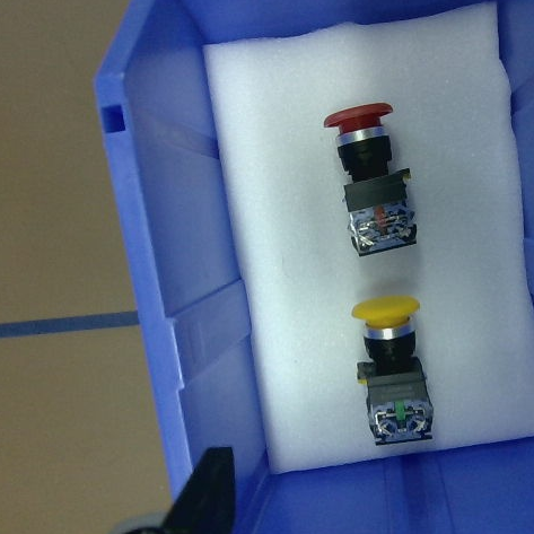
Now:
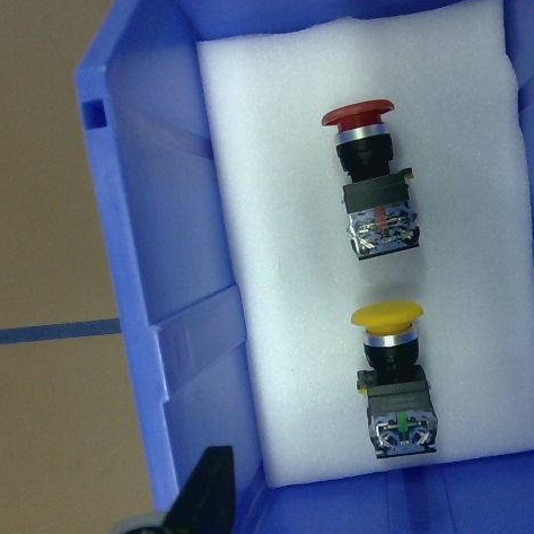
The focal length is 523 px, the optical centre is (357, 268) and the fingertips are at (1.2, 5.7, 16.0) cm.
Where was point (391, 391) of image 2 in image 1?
[390, 382]
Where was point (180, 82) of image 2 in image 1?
[188, 85]
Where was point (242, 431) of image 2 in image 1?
[248, 420]
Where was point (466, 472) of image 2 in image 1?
[461, 459]
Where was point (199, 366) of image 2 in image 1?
[210, 357]
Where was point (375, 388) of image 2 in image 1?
[374, 379]
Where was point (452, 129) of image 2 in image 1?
[447, 131]
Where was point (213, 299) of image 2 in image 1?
[222, 293]
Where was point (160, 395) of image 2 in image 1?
[176, 383]
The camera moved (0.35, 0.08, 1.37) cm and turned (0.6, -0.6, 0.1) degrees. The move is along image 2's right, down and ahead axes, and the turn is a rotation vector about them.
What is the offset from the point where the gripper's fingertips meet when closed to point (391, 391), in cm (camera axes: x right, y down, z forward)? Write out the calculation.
Match in image 1: (390, 382)
Lens distortion: small
With the camera's turn undone = (390, 382) rotated by (-0.6, 0.6, -0.1) degrees = (396, 388)
Shift in x = 396 − 391 = 5 px, too small to triangulate
Depth ≈ 27.4 cm
Right of the camera = (x − centre x) × depth ÷ focal length = (391 − 357) × 27.4 ÷ 523 = 1.8 cm
Down from the camera = (y − centre y) × depth ÷ focal length = (391 − 268) × 27.4 ÷ 523 = 6.4 cm
From the fingertips = (right, down, depth) − fingertips = (1.8, 6.4, 27.4) − (1.2, 5.7, 16.0) = (0.6, 0.7, 11.4) cm
Between the fingers? no
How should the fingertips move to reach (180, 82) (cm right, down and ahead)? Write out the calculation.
Match in image 1: (188, 85)
Lens distortion: small, but the point shifts too little to triangulate reliably
Depth ≈ 26.2 cm
Right of the camera = (x − centre x) × depth ÷ focal length = (180 − 357) × 26.2 ÷ 523 = -8.9 cm
Down from the camera = (y − centre y) × depth ÷ focal length = (82 − 268) × 26.2 ÷ 523 = -9.3 cm
From the fingertips = (right, down, depth) − fingertips = (-8.9, -9.3, 26.2) − (1.2, 5.7, 16.0) = (-10.1, -15.0, 10.2) cm
Between the fingers? no
